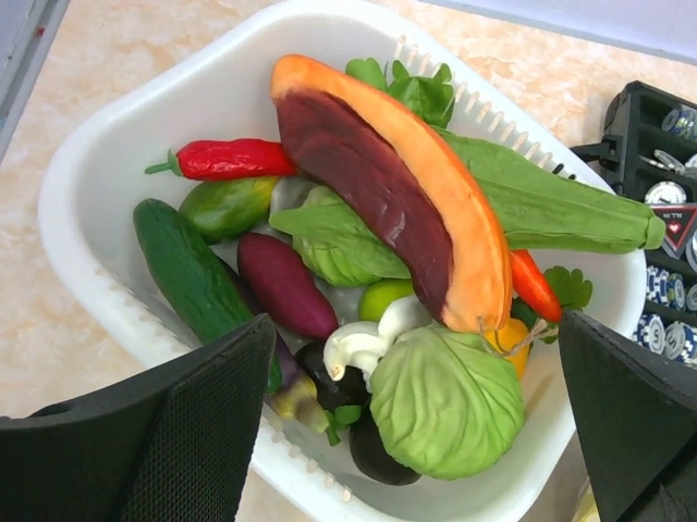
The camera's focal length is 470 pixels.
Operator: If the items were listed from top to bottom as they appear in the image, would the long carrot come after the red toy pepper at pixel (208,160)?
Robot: yes
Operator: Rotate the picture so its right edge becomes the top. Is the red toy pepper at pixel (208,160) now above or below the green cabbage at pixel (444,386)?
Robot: below
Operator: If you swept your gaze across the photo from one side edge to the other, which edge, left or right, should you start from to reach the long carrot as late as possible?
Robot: left
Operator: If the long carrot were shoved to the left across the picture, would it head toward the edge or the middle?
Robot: the middle
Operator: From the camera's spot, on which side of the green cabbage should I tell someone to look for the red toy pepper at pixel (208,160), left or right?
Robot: left
